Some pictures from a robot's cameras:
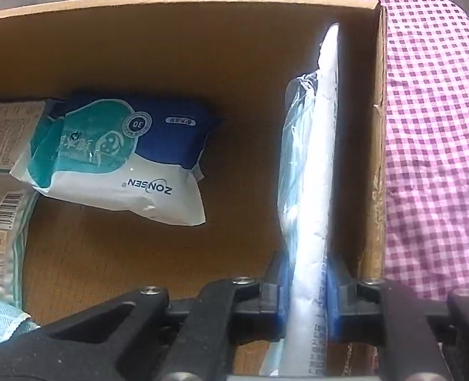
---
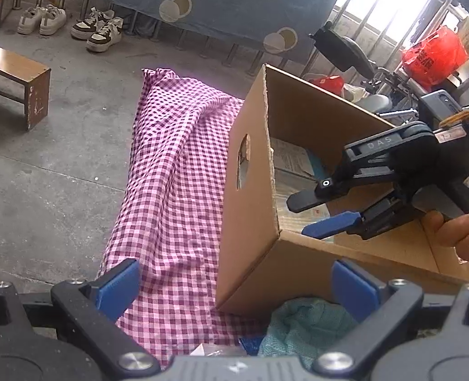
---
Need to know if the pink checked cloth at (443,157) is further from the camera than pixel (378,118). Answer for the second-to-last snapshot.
Yes.

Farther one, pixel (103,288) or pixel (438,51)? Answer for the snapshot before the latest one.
Pixel (438,51).

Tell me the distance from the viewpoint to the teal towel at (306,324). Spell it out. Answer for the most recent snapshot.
Twenty-five centimetres.

